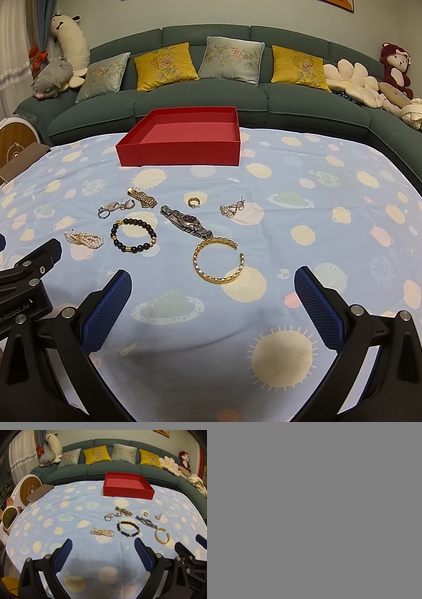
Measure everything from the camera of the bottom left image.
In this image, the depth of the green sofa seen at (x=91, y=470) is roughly 875 millimetres.
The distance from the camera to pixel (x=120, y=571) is 152 millimetres.
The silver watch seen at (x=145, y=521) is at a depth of 244 millimetres.
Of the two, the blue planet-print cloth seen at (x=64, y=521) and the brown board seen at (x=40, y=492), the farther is the brown board.
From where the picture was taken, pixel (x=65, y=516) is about 280 millimetres away.
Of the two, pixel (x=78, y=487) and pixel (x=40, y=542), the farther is pixel (x=78, y=487).
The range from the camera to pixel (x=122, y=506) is 307 millimetres.
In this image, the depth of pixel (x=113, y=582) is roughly 134 millimetres.
